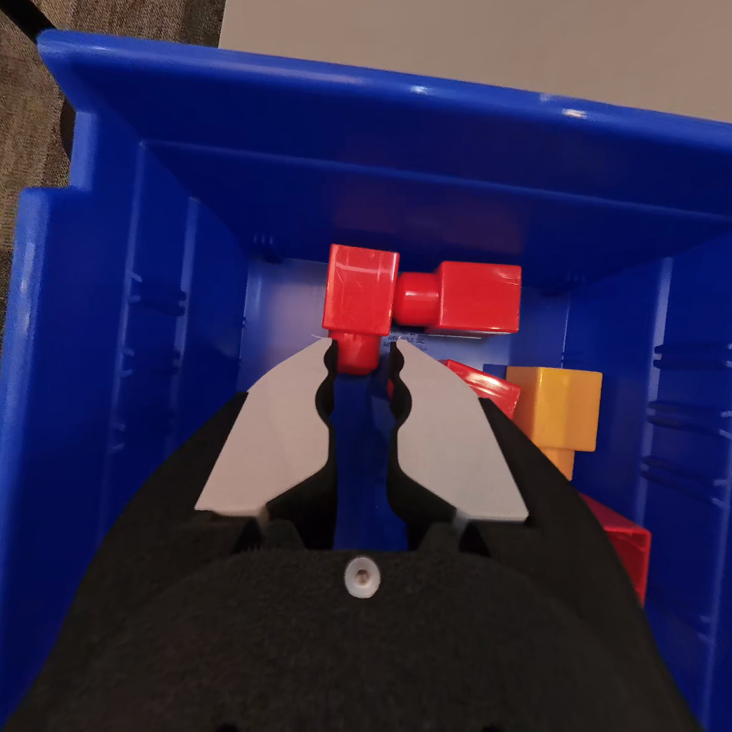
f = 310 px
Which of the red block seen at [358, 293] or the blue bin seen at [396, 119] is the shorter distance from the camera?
The blue bin is closest.
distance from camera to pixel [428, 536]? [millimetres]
58 millimetres from the camera.
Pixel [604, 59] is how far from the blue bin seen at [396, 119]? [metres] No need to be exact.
Around 0.20 metres, point to point.
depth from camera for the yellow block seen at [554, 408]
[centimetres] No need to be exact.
Looks like 14 centimetres.
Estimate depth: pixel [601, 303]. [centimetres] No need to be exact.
It's about 15 centimetres away.
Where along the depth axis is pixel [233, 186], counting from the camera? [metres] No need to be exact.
It's about 0.11 metres away.
